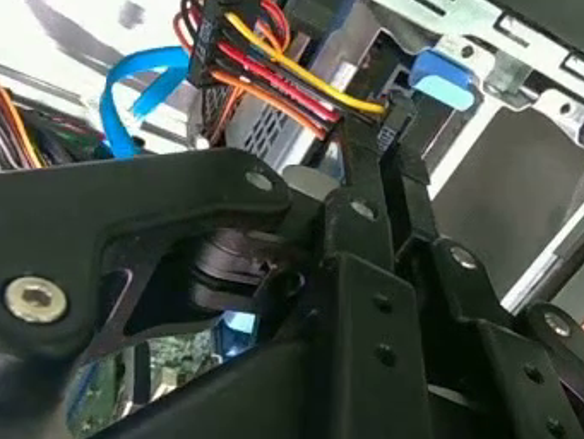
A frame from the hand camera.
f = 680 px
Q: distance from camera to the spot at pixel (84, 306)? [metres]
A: Its depth is about 0.076 metres.
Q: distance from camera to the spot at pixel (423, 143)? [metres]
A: Its depth is about 0.189 metres.
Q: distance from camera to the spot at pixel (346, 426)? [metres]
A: Its depth is about 0.072 metres.
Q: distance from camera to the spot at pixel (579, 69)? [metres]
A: Its depth is about 0.165 metres.
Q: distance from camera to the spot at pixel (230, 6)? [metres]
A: Its depth is about 0.158 metres.
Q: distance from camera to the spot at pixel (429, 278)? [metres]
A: Its depth is about 0.128 metres.
